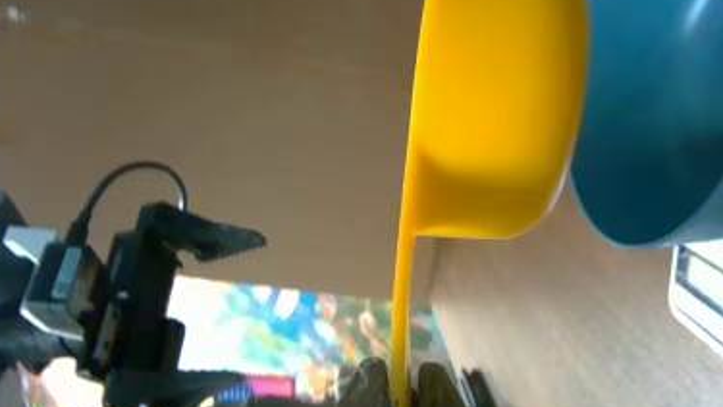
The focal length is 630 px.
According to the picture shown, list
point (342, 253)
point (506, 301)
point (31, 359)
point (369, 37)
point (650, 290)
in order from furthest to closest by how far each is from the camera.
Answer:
point (342, 253) > point (369, 37) > point (506, 301) > point (31, 359) > point (650, 290)

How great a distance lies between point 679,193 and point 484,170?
22.4 centimetres

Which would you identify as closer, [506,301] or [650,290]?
[650,290]

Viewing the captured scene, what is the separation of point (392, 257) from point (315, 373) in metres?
1.769

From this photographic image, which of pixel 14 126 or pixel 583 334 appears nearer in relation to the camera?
pixel 583 334

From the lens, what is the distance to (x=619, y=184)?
30.4 centimetres

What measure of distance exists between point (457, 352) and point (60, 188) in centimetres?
70.1

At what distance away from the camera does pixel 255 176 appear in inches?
42.82

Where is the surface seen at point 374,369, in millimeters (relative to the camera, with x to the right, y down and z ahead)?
(2, 23, 89)

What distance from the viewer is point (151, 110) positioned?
1.048m

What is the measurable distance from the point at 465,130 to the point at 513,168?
0.036 ft

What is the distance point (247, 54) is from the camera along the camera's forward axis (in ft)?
3.390

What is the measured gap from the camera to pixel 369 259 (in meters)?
1.140

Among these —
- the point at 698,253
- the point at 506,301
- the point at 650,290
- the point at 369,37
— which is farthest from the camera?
the point at 369,37

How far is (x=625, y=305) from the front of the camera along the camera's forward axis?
44.4cm

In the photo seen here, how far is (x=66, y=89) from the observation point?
3.386 ft

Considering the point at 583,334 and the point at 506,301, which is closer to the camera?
the point at 583,334

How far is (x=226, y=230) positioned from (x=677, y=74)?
0.307 metres

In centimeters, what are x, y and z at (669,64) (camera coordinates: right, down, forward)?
(16.5, -7.4, 31.8)

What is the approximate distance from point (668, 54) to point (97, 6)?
922 millimetres

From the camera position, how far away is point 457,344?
0.905 metres

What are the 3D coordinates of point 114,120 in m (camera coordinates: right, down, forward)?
(-0.401, -0.137, 1.050)

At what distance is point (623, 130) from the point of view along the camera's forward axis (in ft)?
1.053
